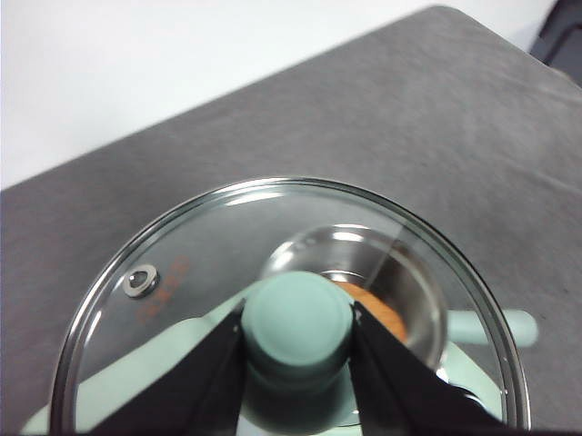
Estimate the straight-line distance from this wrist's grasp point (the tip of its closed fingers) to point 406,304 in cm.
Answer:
6.4

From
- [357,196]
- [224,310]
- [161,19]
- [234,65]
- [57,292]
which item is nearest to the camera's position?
[224,310]

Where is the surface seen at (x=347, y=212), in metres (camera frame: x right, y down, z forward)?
(0.022, -0.003, 0.181)

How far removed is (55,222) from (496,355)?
51.3 cm

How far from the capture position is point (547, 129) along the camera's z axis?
25.96 inches

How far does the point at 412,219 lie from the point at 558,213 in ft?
1.650

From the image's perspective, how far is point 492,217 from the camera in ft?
1.830

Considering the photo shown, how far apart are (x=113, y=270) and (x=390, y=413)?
0.395 feet

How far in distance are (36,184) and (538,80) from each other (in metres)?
0.808

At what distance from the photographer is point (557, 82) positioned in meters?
0.729

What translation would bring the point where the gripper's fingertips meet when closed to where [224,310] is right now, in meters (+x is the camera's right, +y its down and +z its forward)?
(-0.027, 0.003, 0.023)

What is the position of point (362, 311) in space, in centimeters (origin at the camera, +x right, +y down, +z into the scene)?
(1.8, 2.5, 11.2)

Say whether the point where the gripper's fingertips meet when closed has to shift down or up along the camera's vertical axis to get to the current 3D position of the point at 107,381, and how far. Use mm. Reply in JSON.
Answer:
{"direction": "down", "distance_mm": 27}

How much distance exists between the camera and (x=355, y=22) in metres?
0.734

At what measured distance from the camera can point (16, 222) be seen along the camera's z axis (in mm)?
503

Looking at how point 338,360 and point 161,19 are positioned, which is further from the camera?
point 161,19

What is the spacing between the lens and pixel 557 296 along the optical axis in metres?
0.501

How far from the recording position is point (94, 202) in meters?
0.525

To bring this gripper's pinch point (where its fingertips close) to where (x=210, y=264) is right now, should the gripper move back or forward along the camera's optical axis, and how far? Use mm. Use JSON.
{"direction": "forward", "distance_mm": 45}

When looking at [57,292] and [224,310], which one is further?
[57,292]

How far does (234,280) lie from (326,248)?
0.042 metres

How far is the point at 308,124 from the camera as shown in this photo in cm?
62.7

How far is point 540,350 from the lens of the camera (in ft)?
1.521

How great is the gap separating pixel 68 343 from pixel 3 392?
1.160 feet

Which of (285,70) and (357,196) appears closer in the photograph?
(357,196)

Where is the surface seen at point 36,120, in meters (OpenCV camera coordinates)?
(-0.311, -0.117, 0.495)

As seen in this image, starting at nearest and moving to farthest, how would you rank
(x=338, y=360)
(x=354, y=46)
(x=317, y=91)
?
(x=338, y=360), (x=317, y=91), (x=354, y=46)
